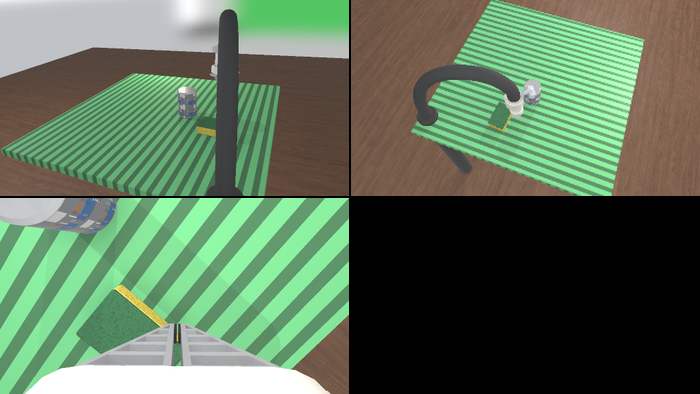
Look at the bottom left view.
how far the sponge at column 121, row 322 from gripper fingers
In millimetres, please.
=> ~110 mm
